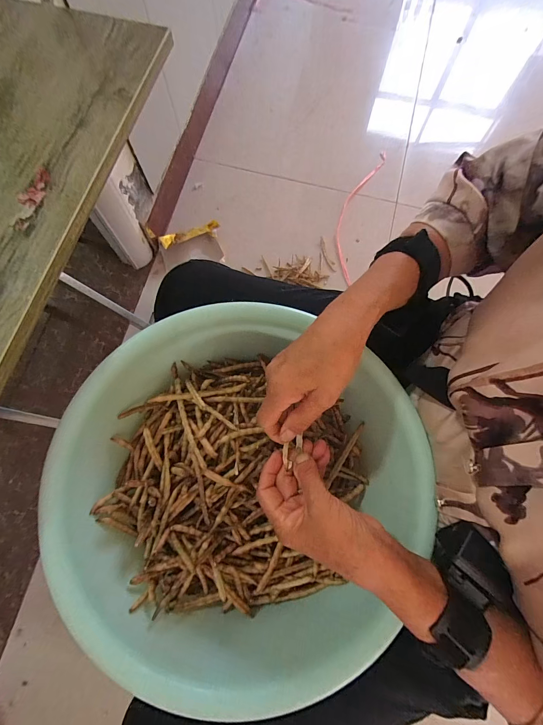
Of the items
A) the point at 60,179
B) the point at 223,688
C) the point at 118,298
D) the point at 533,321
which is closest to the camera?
the point at 533,321

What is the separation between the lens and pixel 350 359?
0.247 meters

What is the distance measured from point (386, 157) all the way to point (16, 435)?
1257 mm

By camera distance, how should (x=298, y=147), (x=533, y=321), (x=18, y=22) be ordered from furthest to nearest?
(x=298, y=147) > (x=18, y=22) > (x=533, y=321)

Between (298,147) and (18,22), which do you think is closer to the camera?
(18,22)

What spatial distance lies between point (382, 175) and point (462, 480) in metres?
0.989

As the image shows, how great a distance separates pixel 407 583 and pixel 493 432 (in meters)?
0.128

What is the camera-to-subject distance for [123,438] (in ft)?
1.089

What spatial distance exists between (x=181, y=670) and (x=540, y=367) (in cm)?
34.1

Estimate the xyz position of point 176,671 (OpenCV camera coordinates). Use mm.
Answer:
(-74, 242, 248)

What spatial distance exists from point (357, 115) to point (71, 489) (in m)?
1.590

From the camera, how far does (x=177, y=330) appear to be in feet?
1.019

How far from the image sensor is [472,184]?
0.909ft

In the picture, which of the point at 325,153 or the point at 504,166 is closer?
the point at 504,166

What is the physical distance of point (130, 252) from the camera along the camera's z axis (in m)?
0.796

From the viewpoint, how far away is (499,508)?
0.220 metres

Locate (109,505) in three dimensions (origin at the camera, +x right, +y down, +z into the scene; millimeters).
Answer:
(-156, 137, 302)

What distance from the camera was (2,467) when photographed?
2.321ft

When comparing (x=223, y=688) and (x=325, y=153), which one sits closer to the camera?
(x=223, y=688)

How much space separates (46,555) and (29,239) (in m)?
0.255

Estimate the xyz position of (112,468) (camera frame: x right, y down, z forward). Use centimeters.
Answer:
(-16.4, 10.9, 32.5)

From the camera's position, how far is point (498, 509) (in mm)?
220

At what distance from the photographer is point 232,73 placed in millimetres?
1037
